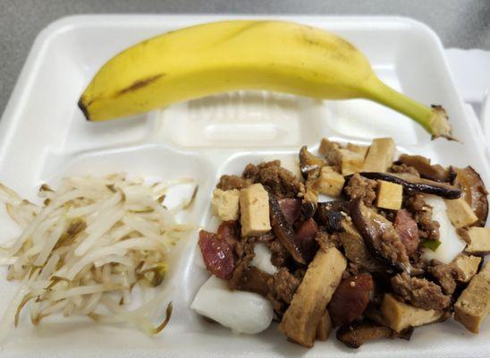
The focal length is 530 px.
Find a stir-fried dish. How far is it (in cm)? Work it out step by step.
Position in the image: (347, 245)
Endpoints: (202, 253), (489, 237)
Size in the image = sqrt((489 - 202)^2 + (253 - 237)^2) = 287 px
True size: about 11.5 cm
Distance from the camera = focal length * true size / size in the image = 530 * 11.5 / 287 = 21.2 cm
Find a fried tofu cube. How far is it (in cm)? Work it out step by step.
Position in the image: (313, 296)
Endpoints: (292, 340), (335, 248)
Size in the image = sqrt((335 - 292)^2 + (340 - 248)^2) = 102 px
True size: about 3.8 cm
Distance from the camera = focal length * true size / size in the image = 530 * 3.8 / 102 = 19.7 cm
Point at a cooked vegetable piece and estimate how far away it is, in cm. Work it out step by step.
Position in the image: (417, 183)
Endpoints: (359, 173), (460, 193)
Size in the image = sqrt((460 - 359)^2 + (193 - 173)^2) = 103 px
True size: about 4.3 cm
Distance from the camera = focal length * true size / size in the image = 530 * 4.3 / 103 = 22.1 cm
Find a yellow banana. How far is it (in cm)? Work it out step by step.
Position in the image: (242, 69)
Endpoints: (100, 69), (443, 112)
Size in the image = sqrt((443 - 100)^2 + (112 - 69)^2) = 346 px
True size: about 17.0 cm
Distance from the camera = focal length * true size / size in the image = 530 * 17.0 / 346 = 26.0 cm
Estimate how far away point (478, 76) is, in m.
0.32
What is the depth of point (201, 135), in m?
0.28
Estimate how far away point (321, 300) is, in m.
0.20
